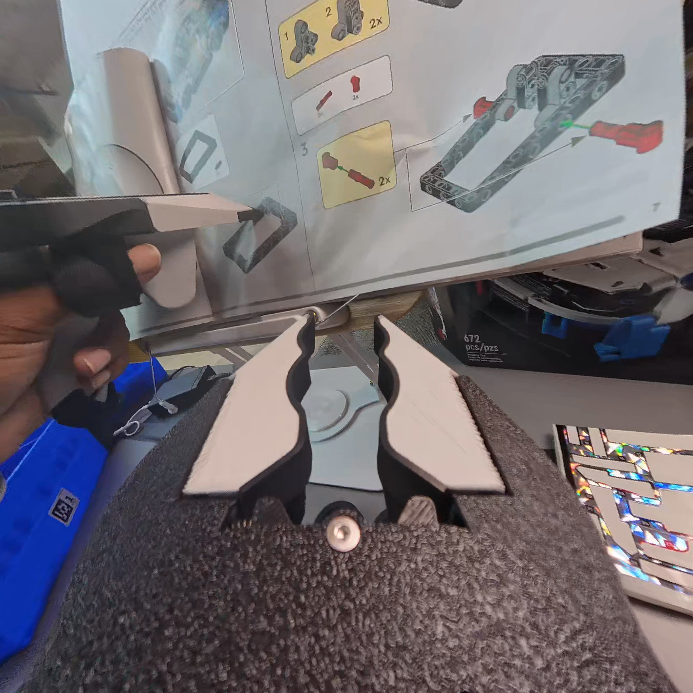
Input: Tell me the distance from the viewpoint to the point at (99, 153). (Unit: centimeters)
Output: Depth: 22.5 centimeters.
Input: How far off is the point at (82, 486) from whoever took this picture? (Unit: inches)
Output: Somewhere near 15.5 inches.
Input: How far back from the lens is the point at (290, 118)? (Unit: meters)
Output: Roughly 0.165 meters from the viewpoint.
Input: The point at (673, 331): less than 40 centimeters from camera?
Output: Yes.
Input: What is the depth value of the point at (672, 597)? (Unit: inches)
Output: 5.5 inches.
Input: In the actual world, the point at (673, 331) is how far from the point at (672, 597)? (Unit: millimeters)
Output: 164 millimeters or so.
